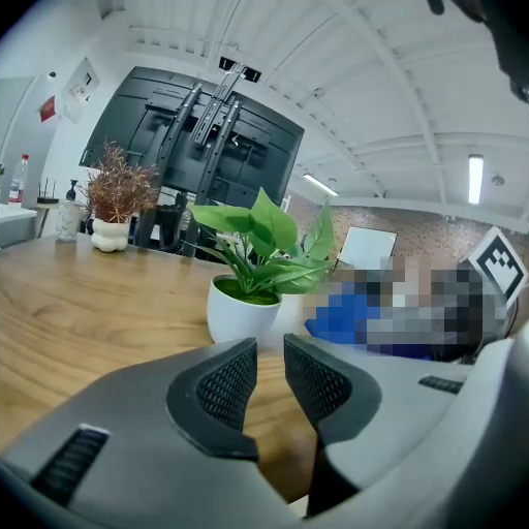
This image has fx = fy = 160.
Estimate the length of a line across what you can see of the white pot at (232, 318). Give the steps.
Physical size ≈ 7.9 cm
Edges: (208, 301), (268, 329)
Size in the image = sqrt((268 - 208)^2 + (329 - 301)^2) = 66 px
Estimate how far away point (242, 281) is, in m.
0.184
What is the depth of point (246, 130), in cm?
63.5
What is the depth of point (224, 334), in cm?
17.0
